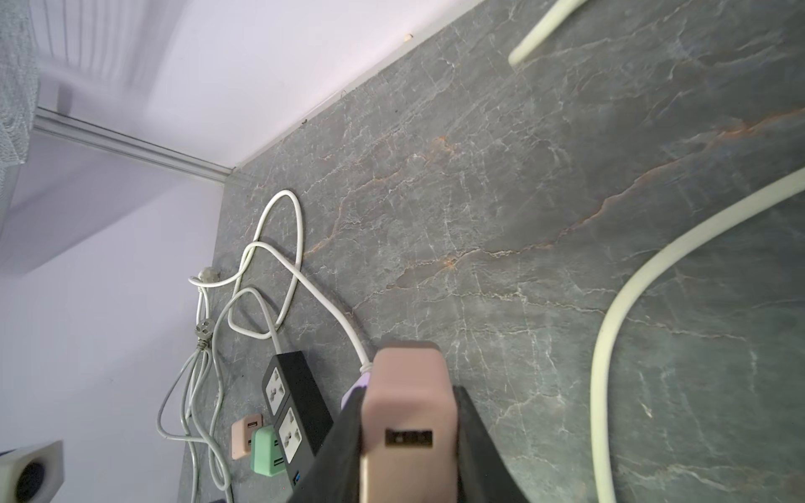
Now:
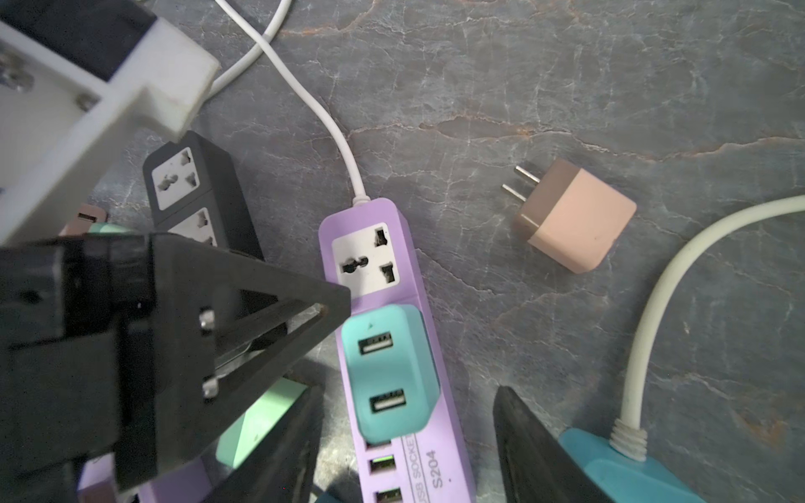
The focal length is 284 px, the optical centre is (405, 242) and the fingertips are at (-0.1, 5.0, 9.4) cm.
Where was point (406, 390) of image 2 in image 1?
out of view
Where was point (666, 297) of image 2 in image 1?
[603, 381]
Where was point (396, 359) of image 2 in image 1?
out of view
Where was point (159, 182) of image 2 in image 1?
[269, 395]
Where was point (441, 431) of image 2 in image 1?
out of view
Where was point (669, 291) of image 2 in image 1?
[604, 374]
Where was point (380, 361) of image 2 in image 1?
out of view
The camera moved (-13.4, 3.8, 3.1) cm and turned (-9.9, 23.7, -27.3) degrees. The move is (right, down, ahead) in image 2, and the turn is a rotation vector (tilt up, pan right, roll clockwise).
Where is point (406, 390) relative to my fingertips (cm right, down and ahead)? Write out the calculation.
In image 1: out of view, so can't triangulate
Estimated depth ≈ 9.6 cm
Right of the camera ≈ 0.0 cm
Down from the camera ≈ 4.7 cm
From the fingertips = (right, down, depth) - fingertips = (0.0, 4.7, 9.6) - (-0.1, 5.0, 9.4) = (0.1, -0.3, 0.2) cm
Is that point where the fingertips would close? yes
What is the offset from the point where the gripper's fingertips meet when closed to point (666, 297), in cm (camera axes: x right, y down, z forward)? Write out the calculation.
In image 1: (603, 381)
Lens distortion: small
With the camera's turn undone = (603, 381) rotated by (9.9, -23.7, 27.3) degrees = (401, 348)
Disparity in x = 401 - 666 = -265 px
Pixels from centre = 401 - 405 = -4 px
Depth = (focal length * move right - pixels from centre * move ahead) / disparity = (284 * (-13.4) - (-4) * 3.1) / (-265) = (-3805.6 - (-12.4)) / (-265) = -3793.2 / (-265) = 14.3 cm
Right of the camera ≈ 13.2 cm
Down from the camera ≈ 2.6 cm
From the fingertips = (right, down, depth) - fingertips = (13.2, 2.6, 14.3) - (-0.1, 5.0, 9.4) = (13.3, -2.4, 4.9) cm
Is that point where the fingertips would close? no
